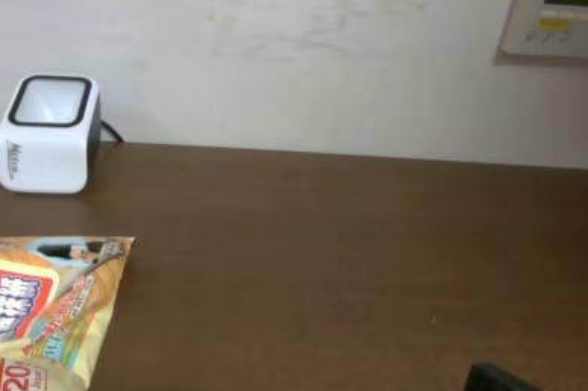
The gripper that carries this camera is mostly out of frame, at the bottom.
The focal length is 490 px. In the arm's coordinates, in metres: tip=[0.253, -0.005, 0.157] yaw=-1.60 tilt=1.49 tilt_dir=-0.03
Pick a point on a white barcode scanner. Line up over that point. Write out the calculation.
White barcode scanner: at (49, 132)
Spot straight below the gripper: below the image
Offset right in the image: about -0.168 m
Offset up in the image: about 0.383 m
Image right, in the arm's axes = (cos(yaw), sin(yaw)) = (cos(-1.60), sin(-1.60)) = (-0.029, -1.000)
Image up, in the arm's axes = (-sin(yaw), cos(yaw)) = (1.000, -0.029)
Move = offset right * image right + offset up * image up = -0.168 * (-0.029, -1.000) + 0.383 * (1.000, -0.029) = (0.388, 0.157) m
New position = tip + move = (0.253, -0.005) + (0.388, 0.157) = (0.641, 0.152) m
Length of the move = sqrt(0.388^2 + 0.157^2) = 0.419 m
Lined up already (within 0.02 m)? 0.419 >= 0.02, so no
